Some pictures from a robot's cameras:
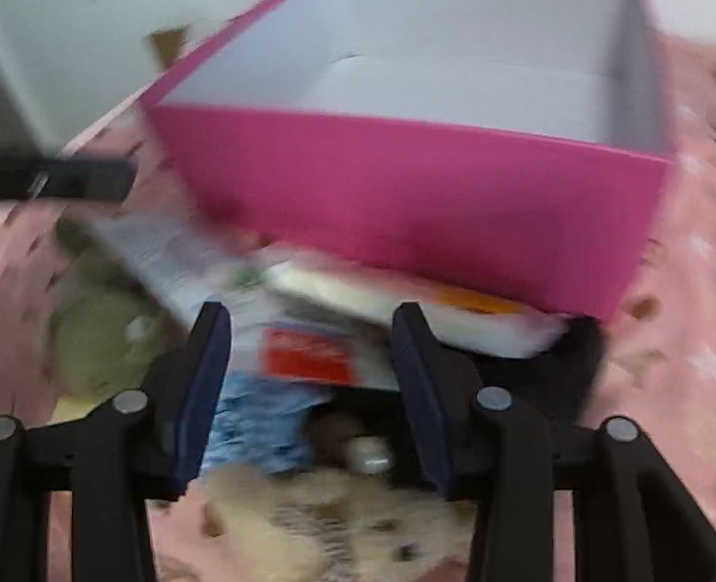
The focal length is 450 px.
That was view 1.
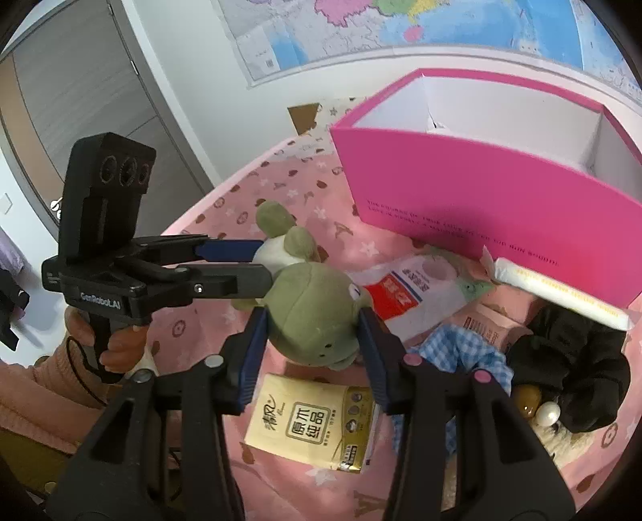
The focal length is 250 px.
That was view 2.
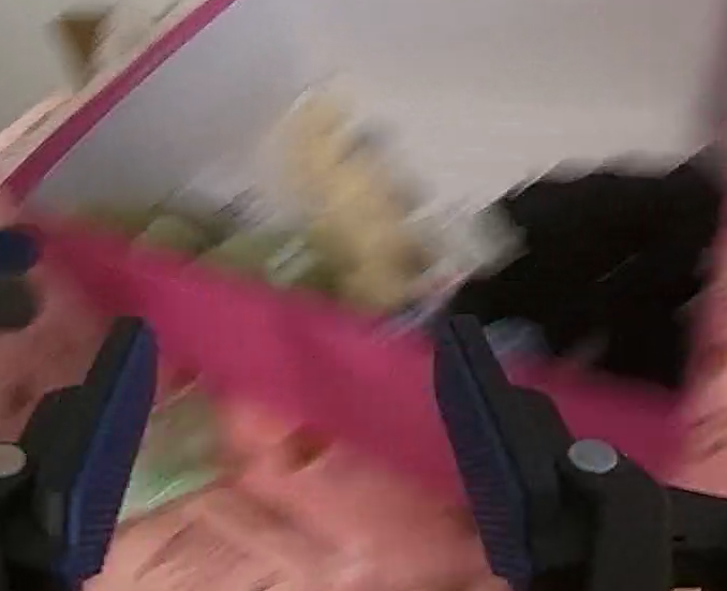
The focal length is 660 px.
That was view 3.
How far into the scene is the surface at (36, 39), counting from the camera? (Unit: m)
approx. 0.720 m

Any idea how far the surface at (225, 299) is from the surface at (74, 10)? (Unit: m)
approx. 0.574 m

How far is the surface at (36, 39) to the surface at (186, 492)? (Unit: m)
approx. 0.706 m

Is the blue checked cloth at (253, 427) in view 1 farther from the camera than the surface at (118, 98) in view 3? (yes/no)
no

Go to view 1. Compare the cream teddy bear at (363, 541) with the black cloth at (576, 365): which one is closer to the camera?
the cream teddy bear

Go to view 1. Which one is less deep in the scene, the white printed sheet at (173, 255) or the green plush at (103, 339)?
the green plush

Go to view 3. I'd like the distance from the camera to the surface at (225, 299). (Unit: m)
approx. 0.202 m

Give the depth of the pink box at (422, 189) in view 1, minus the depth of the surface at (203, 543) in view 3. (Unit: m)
-0.068 m

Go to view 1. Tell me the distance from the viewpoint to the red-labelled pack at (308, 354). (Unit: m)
approx. 0.168 m

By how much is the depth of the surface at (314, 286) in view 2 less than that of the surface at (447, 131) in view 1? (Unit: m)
0.041 m

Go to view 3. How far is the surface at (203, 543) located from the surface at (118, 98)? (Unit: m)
approx. 0.226 m

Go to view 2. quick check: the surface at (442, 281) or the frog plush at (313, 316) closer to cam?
the frog plush at (313, 316)

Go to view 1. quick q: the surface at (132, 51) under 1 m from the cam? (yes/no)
yes

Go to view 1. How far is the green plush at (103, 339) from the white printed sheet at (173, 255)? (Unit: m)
approx. 0.061 m

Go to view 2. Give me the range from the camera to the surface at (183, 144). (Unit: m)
approx. 1.138 m

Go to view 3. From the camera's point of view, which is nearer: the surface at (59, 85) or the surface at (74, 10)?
the surface at (74, 10)

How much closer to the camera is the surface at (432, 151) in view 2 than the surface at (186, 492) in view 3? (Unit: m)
0.119 m

